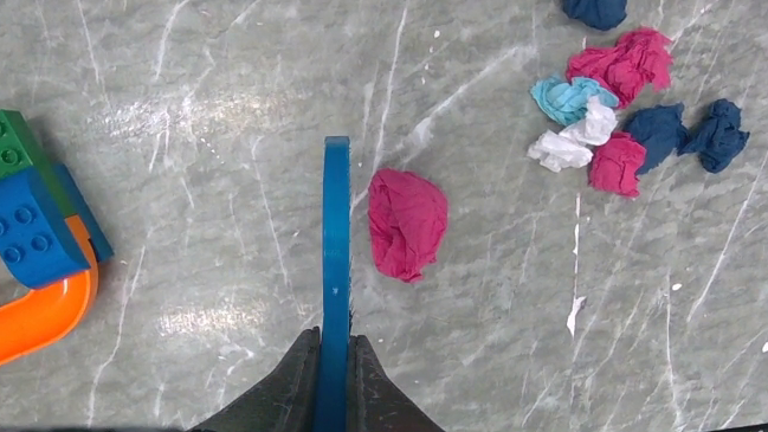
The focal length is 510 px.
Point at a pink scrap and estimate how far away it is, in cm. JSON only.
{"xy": [627, 66], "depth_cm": 32.0}
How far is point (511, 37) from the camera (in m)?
0.33
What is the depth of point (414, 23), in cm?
32.2
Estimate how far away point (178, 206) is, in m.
0.33
